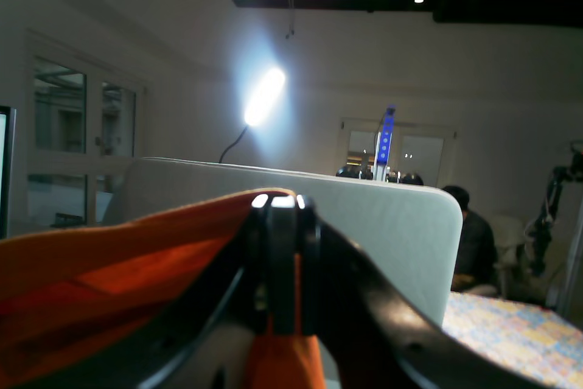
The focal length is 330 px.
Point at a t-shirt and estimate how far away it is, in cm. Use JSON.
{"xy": [476, 256], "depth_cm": 242.6}
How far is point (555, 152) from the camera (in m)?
3.055
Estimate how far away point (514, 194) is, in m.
3.191
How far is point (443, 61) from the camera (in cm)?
322.0
